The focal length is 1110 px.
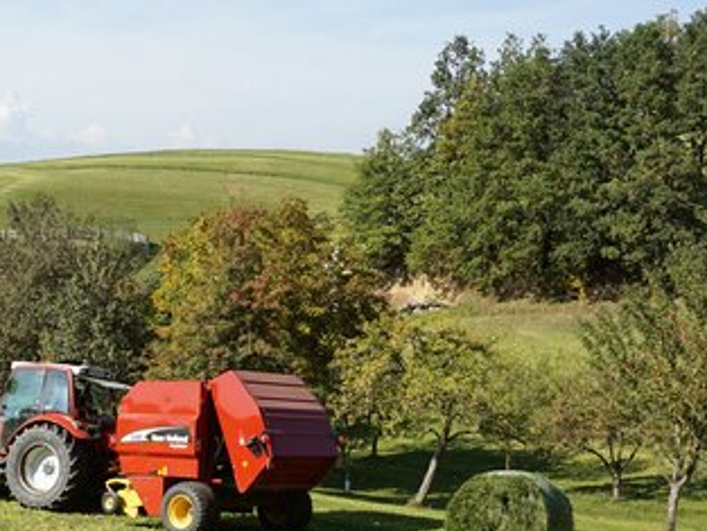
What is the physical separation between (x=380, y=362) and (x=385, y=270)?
40956mm

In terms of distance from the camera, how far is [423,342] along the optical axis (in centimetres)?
3440

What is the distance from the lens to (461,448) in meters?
45.0

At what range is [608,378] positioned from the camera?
27.4m

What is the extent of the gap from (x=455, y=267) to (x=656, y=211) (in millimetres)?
11086

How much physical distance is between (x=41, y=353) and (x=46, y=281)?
3.38m

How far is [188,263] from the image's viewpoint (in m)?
38.7

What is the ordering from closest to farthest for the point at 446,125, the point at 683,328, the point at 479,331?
the point at 683,328 → the point at 479,331 → the point at 446,125

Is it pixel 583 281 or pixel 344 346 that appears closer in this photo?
pixel 344 346

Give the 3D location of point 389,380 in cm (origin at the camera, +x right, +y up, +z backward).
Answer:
(104, -343, -3348)

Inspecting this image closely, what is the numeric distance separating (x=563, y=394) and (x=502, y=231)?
27.3m

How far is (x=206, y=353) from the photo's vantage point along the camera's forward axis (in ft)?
107

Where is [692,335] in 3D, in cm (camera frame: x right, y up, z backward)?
(713, -159, -2543)

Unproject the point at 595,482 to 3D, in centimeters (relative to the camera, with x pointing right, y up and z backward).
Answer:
(824, -756, -3984)

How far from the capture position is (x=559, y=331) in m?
59.5

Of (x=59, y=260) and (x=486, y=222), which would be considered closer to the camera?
(x=59, y=260)

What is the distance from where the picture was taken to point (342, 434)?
37935 millimetres

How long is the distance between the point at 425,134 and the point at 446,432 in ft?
143

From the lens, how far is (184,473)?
18427mm

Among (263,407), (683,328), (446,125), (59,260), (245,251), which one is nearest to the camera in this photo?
(263,407)

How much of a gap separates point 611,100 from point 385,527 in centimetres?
5342

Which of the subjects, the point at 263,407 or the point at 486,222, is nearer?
the point at 263,407

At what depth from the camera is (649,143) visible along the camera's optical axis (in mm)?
65814
